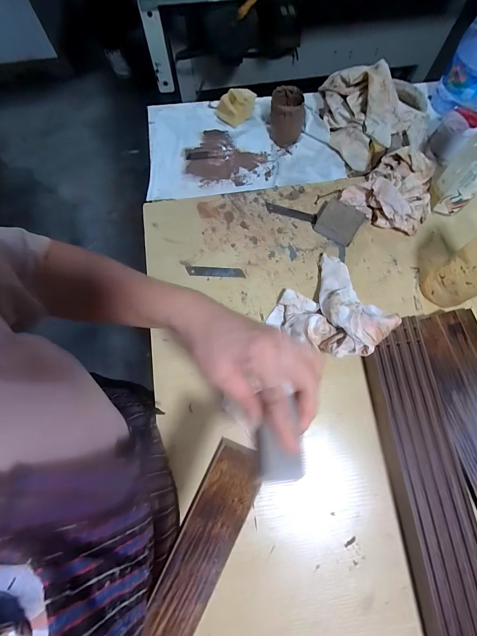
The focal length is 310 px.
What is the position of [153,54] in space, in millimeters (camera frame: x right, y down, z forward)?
(-241, -747, 866)

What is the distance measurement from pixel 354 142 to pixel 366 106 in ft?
0.196

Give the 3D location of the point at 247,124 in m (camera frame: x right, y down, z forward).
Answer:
(0.018, -0.403, 0.633)

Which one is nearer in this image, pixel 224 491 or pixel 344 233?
pixel 224 491

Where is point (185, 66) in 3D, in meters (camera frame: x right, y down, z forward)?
(-0.196, -0.926, 1.122)

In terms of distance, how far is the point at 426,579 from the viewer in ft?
1.194

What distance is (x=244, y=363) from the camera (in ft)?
0.788

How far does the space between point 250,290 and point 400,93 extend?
0.544m

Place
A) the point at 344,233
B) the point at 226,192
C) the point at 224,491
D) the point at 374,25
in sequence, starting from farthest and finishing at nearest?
the point at 374,25, the point at 226,192, the point at 344,233, the point at 224,491

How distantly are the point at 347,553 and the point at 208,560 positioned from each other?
0.815 feet

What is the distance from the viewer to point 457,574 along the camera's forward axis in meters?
0.355

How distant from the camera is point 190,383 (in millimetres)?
466

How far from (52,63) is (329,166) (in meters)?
1.776

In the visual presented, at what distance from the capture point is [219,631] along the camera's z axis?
0.384m

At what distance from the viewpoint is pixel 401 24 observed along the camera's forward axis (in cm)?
115.4

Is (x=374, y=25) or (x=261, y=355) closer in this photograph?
(x=261, y=355)

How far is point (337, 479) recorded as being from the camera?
0.430 m

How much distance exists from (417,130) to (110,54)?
2.009m

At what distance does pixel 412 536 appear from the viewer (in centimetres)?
38.6

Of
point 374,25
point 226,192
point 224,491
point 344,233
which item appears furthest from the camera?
point 374,25

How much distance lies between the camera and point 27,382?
0.672ft

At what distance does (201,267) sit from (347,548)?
458 millimetres

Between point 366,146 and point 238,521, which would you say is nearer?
point 238,521
